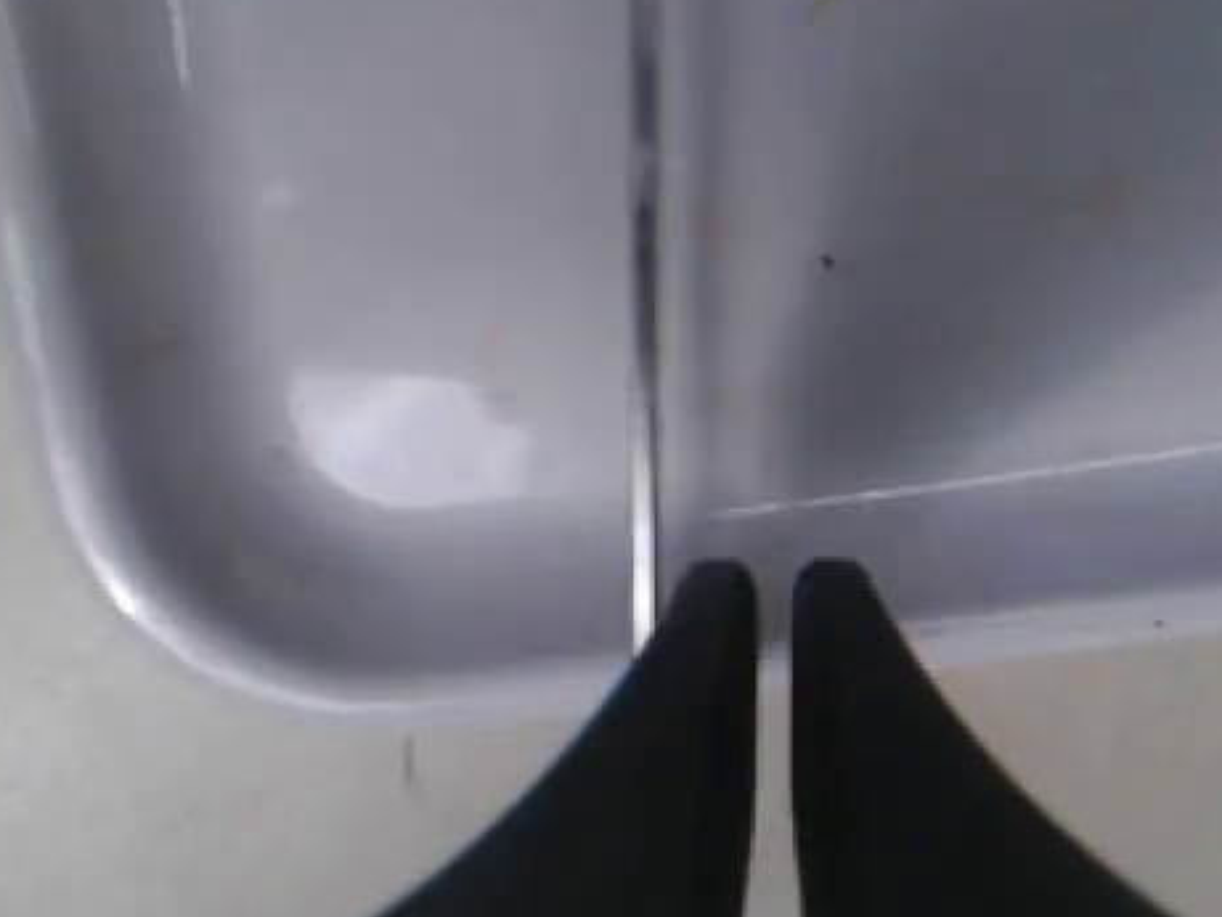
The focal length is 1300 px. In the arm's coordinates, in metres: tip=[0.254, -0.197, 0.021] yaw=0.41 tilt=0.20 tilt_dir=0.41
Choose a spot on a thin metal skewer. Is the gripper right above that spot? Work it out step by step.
Thin metal skewer: at (650, 483)
Where the gripper would land: (744, 542)
Error right in the picture: about -0.010 m
Error up in the picture: about 0.008 m
Picture right, in the arm's axes = (cos(yaw), sin(yaw)) = (cos(0.41), sin(0.41)) = (0.917, 0.399)
Picture up, in the arm's axes = (-sin(yaw), cos(yaw)) = (-0.399, 0.917)
Move = error right * picture right + error up * picture up = -0.010 * (0.917, 0.399) + 0.008 * (-0.399, 0.917) = (-0.012, 0.003) m
New position = tip + move = (0.254, -0.197) + (-0.012, 0.003) = (0.242, -0.194) m
Distance to move = sqrt((-0.012)^2 + 0.003^2) = 0.012 m
Lined up (within 0.02 m)? 0.012 < 0.02, so yes
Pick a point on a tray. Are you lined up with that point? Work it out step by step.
Tray: at (1138, 274)
Where the gripper would land: (744, 542)
Error right in the picture: about 0.042 m
Error up in the picture: about 0.028 m
Picture right, in the arm's axes = (cos(yaw), sin(yaw)) = (cos(0.41), sin(0.41)) = (0.917, 0.399)
Picture up, in the arm's axes = (-sin(yaw), cos(yaw)) = (-0.399, 0.917)
Move = error right * picture right + error up * picture up = 0.042 * (0.917, 0.399) + 0.028 * (-0.399, 0.917) = (0.027, 0.042) m
New position = tip + move = (0.254, -0.197) + (0.027, 0.042) = (0.281, -0.155) m
Distance to move = sqrt(0.027^2 + 0.042^2) = 0.050 m
Lined up (within 0.02 m)? 0.050 >= 0.02, so no
